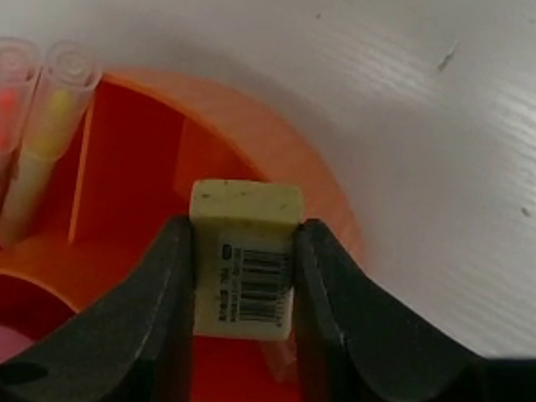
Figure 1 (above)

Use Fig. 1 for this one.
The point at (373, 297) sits 10.2 cm from the camera.
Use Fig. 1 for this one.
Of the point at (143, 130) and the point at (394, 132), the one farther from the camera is the point at (394, 132).
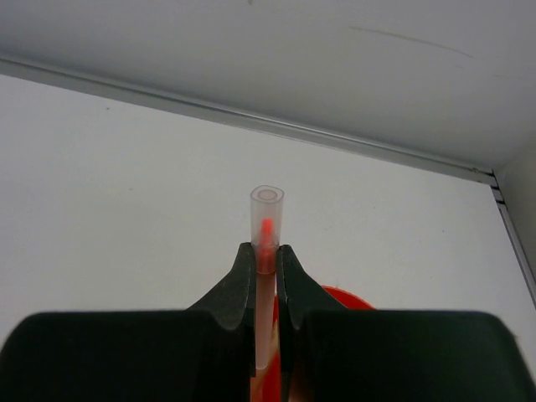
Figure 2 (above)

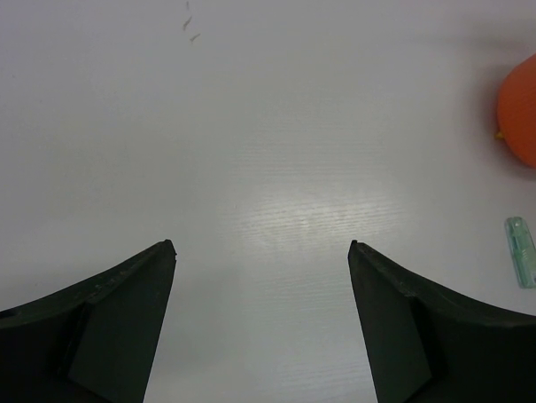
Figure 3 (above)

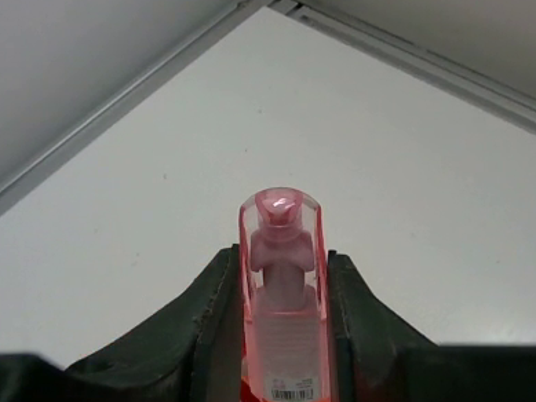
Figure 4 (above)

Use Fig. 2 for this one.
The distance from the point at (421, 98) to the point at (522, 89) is 13.8 cm.
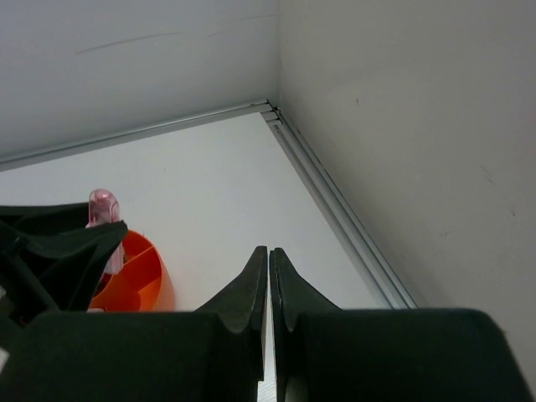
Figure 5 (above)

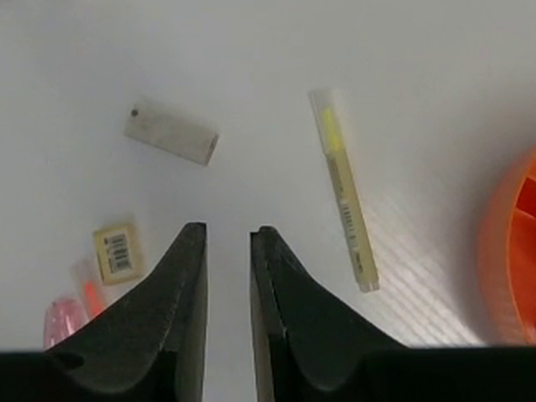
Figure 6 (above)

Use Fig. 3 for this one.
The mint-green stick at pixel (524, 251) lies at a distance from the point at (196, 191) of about 38.3 cm.
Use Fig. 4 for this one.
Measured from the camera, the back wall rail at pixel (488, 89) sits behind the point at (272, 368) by 33.8 cm.
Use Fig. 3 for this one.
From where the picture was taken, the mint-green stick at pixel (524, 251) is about 39.7 cm away.
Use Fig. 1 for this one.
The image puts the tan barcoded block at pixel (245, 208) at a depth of 14.1 cm.
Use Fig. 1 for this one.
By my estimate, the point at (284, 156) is 19.5 cm from the camera.
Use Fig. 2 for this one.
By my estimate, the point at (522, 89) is 46.9 cm from the camera.
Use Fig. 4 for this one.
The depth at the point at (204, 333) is 9.1 cm.
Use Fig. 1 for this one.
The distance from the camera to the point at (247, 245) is 14.2 cm.
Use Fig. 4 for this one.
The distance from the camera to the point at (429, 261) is 37.5 cm.
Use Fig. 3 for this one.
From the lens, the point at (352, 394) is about 34.6 cm away.
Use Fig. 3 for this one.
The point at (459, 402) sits 6.6 cm from the camera.
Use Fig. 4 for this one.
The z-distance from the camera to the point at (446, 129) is 43.6 cm.
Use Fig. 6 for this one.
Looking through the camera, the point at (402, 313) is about 36.6 cm away.
